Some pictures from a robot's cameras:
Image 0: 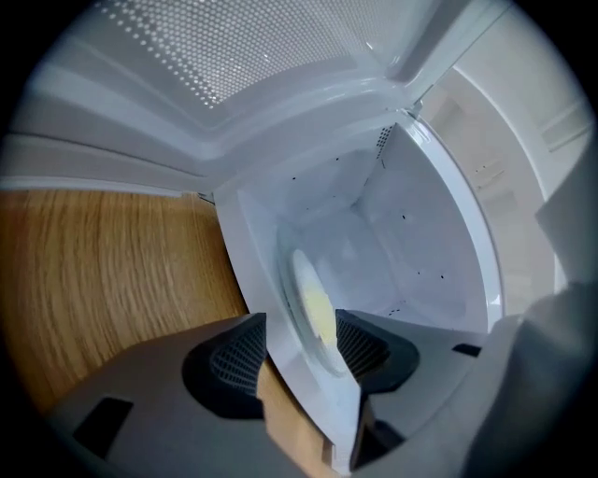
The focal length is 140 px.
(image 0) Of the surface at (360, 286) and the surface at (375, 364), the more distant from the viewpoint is the surface at (360, 286).
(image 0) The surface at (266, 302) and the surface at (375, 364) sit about 3.3 inches from each other.
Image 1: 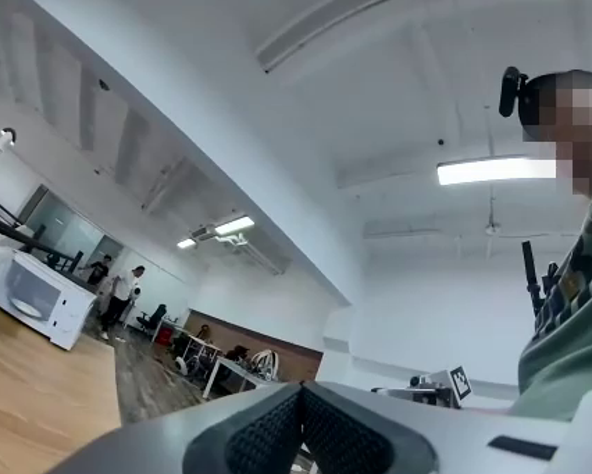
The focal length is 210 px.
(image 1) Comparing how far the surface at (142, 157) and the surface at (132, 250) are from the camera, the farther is the surface at (132, 250).
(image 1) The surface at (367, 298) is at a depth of 108.9 inches.
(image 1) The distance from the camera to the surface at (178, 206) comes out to 192.6 inches.
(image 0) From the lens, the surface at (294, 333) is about 4.0 inches away.
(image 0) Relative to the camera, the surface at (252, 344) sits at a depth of 2.8 inches.
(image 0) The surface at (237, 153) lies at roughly 3.3 inches from the camera.
